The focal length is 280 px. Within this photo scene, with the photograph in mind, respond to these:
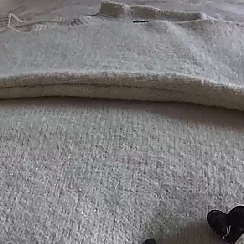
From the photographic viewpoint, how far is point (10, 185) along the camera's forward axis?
13.7 cm

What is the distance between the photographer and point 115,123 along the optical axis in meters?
0.171

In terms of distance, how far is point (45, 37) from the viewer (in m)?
0.262

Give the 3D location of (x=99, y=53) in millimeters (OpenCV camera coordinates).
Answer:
(-16, -53, 215)

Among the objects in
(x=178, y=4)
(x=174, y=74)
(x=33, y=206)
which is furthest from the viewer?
(x=178, y=4)

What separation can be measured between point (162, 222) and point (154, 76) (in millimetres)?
91

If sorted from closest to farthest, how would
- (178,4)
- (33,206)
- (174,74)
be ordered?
(33,206)
(174,74)
(178,4)

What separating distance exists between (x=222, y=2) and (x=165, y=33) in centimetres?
21.4

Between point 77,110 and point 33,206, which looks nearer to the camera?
point 33,206

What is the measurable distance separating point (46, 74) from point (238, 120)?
5.06 inches

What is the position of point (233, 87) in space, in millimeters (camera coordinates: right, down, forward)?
(69, -23, 165)

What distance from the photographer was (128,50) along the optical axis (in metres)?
0.218

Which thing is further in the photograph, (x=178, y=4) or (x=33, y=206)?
(x=178, y=4)

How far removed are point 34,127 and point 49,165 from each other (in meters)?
0.037

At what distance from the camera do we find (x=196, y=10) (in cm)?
33.5

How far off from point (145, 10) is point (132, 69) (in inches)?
6.60

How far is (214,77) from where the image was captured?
180 millimetres

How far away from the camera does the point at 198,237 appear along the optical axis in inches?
4.35

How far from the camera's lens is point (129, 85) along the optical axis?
0.579ft

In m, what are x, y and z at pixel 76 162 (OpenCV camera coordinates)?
(-0.024, 0.021, 0.148)

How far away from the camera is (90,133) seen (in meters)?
0.166

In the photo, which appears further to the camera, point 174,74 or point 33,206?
point 174,74

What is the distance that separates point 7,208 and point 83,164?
0.150ft
